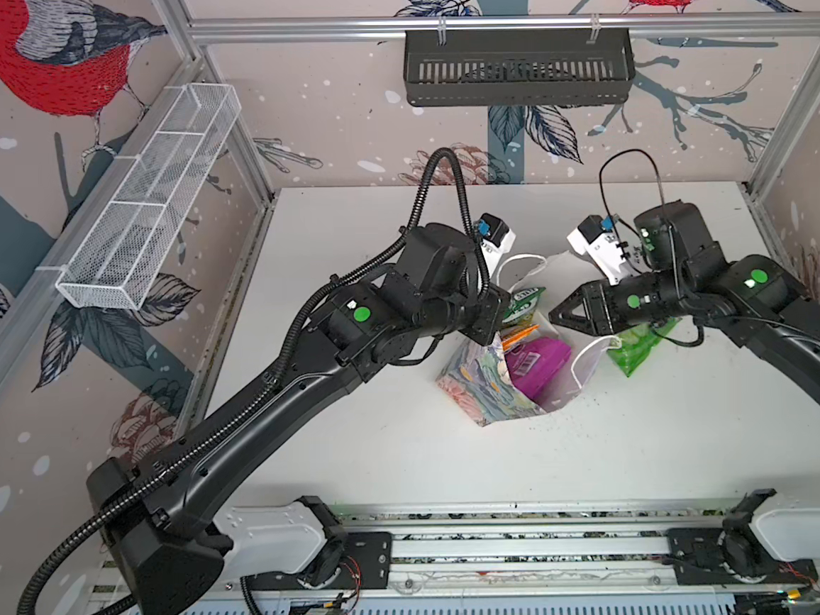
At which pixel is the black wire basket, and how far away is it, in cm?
(472, 71), 106.7 cm
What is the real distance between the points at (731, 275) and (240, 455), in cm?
47.1
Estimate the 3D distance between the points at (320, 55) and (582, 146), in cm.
59.7
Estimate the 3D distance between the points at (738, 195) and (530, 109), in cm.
54.4
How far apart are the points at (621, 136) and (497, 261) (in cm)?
67.7
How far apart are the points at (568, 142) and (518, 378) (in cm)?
60.9
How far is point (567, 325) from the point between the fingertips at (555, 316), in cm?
3.9
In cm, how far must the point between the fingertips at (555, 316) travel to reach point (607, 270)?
10.9
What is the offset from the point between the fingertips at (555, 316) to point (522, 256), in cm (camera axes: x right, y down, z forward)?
-4.9, -8.4, -5.7
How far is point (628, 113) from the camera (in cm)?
112.8
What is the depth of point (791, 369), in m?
0.475
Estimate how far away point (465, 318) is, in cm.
59.2
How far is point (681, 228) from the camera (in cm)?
53.8
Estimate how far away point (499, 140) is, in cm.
118.1
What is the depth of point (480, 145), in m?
1.190
